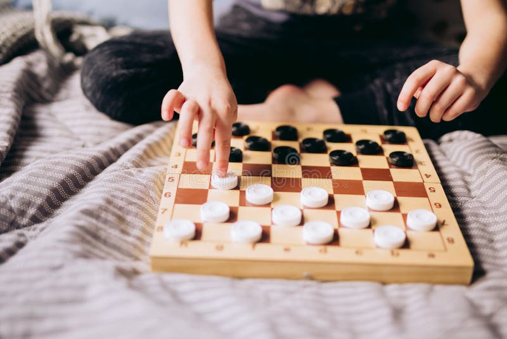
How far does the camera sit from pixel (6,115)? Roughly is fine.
approx. 87 cm

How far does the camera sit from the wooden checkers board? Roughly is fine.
approx. 77 cm

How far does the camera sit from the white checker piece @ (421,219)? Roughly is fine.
approx. 71 cm

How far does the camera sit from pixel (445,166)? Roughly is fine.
approx. 86 cm

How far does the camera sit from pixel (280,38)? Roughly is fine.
approx. 107 cm

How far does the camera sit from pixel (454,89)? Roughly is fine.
approx. 79 cm

